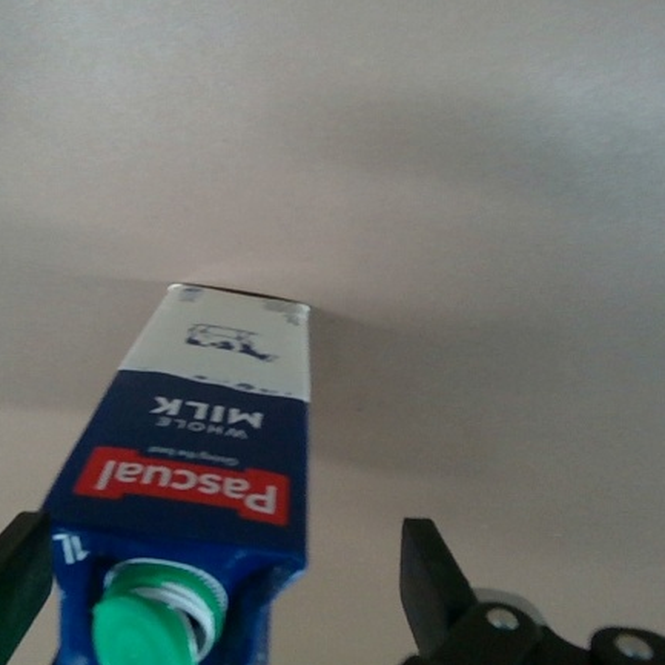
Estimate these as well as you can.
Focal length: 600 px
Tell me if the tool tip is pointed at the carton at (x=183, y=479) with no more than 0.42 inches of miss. No
